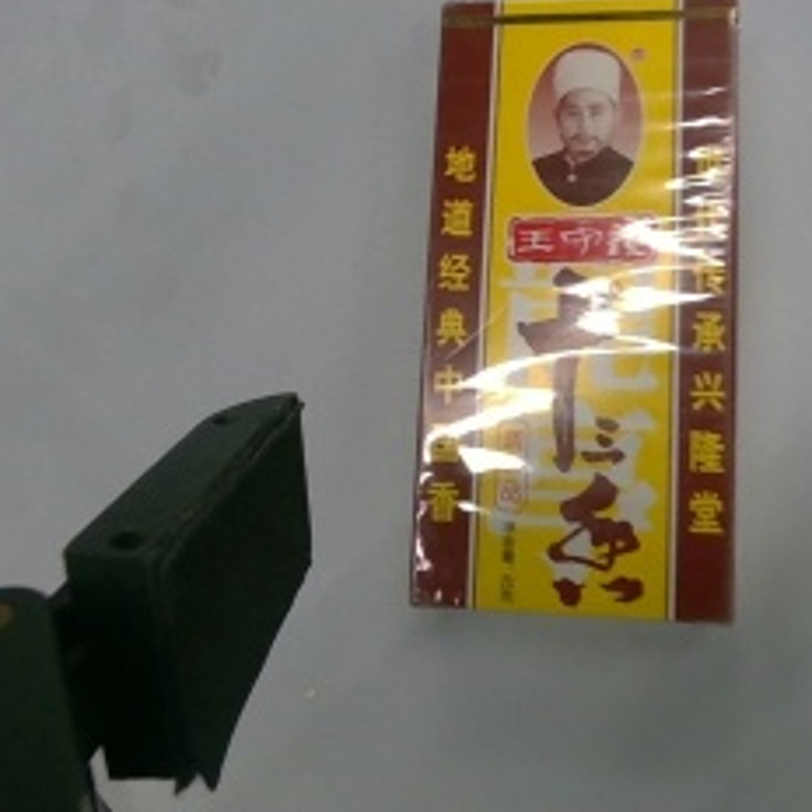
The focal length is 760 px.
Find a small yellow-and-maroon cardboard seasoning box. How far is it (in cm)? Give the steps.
Position in the image: (575, 523)
Endpoints: (429, 293), (733, 309)
Size in pixels = √((733 − 429)² + (309 − 293)²) = 304 px
True size ≈ 5.7 cm
Depth = focal length × true size ÷ size in pixels = 760 × 5.7 ÷ 304 = 14.2 cm
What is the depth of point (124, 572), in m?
0.063
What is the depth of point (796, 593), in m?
0.154
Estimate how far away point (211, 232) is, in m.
0.178
